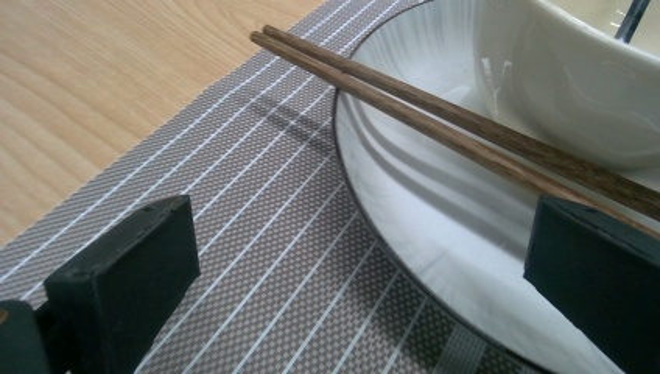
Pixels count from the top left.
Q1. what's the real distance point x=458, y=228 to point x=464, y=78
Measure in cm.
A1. approx. 8.1 cm

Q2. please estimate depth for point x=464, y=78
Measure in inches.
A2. approx. 6.5 in

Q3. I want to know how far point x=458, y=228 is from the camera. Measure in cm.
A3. approx. 12.5 cm

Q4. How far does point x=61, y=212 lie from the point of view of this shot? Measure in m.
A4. approx. 0.137 m

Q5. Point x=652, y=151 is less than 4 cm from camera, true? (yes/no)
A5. no

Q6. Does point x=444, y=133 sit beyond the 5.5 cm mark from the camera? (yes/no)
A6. yes

